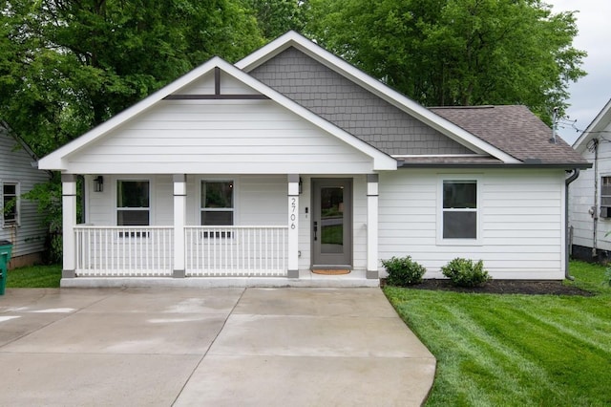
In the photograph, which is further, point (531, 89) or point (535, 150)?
point (531, 89)

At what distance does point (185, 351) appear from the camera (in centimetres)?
561

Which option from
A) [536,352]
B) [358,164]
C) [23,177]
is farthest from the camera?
[23,177]

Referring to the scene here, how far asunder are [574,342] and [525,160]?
5127mm

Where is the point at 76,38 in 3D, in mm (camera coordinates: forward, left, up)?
(14031, 7014, 5052)

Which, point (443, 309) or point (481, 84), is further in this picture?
point (481, 84)

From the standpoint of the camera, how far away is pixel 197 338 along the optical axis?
6113 mm

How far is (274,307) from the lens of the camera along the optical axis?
312 inches

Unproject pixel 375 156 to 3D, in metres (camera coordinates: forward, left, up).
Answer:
(9.39, -1.44, 0.97)

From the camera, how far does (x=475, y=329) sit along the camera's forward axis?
21.8 ft

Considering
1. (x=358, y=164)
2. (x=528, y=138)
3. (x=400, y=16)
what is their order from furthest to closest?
1. (x=400, y=16)
2. (x=528, y=138)
3. (x=358, y=164)

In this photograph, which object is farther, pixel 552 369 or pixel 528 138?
pixel 528 138

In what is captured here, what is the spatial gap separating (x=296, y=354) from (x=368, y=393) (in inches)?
50.3

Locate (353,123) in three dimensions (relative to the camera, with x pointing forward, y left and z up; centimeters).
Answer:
(1126, -119, 196)

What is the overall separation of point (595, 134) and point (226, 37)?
13.3 metres

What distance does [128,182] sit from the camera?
11203 mm

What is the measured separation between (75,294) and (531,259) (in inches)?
389

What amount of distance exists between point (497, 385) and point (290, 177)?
6041 millimetres

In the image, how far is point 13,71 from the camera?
12.2 meters

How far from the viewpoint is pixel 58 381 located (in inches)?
184

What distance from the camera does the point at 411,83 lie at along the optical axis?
2462 cm

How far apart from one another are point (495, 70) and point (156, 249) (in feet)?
59.5

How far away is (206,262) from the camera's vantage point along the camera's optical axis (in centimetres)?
1066
